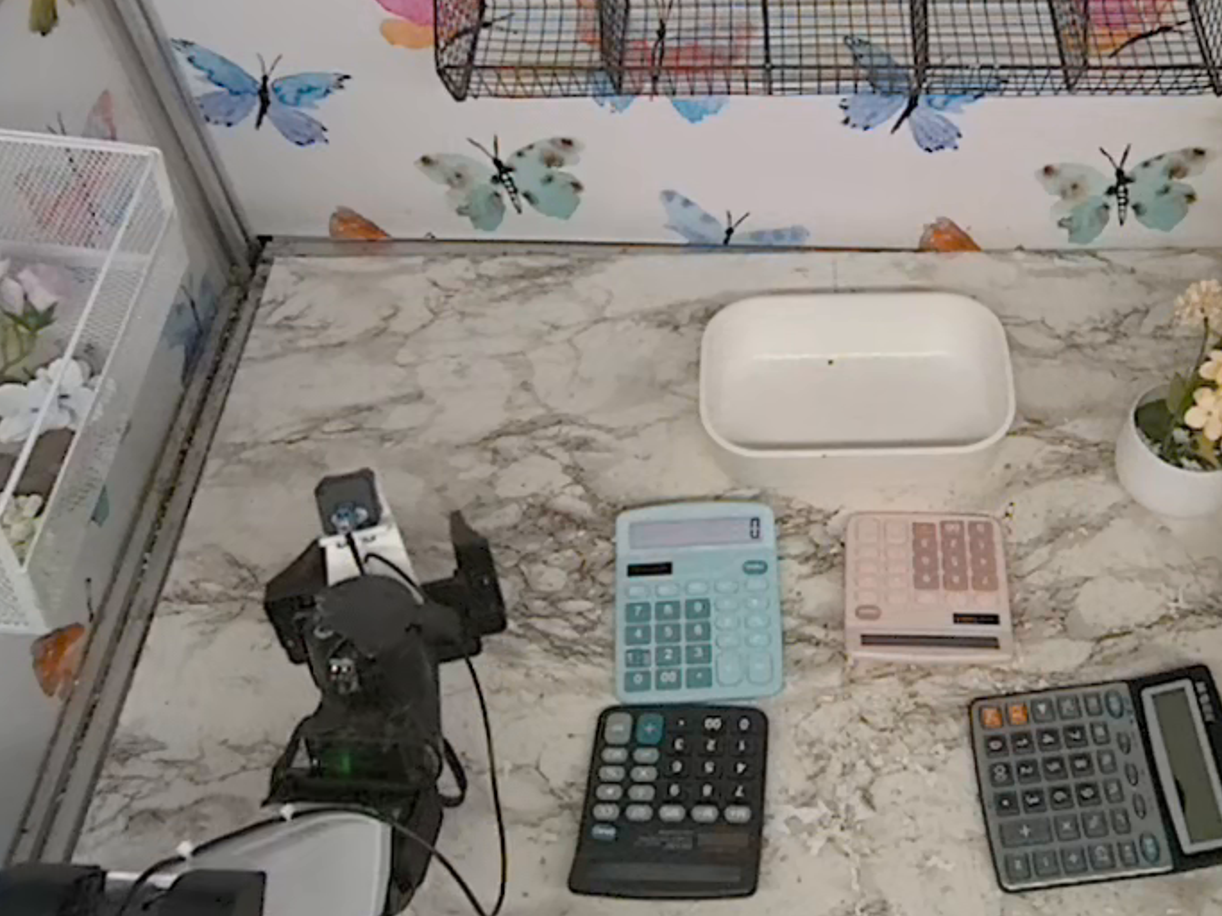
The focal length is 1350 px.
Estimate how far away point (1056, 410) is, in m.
1.126
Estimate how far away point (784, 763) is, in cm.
92.8
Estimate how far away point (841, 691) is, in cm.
96.0
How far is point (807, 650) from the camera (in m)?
0.979
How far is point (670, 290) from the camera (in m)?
1.211
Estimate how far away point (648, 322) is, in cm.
118.5
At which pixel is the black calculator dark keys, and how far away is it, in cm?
(668, 800), 88.4 cm
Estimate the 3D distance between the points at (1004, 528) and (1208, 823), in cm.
26.5
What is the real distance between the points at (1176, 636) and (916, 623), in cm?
19.3
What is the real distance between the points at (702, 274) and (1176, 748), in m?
0.583
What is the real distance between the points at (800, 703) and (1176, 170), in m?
0.578
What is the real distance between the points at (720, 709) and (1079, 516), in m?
0.323
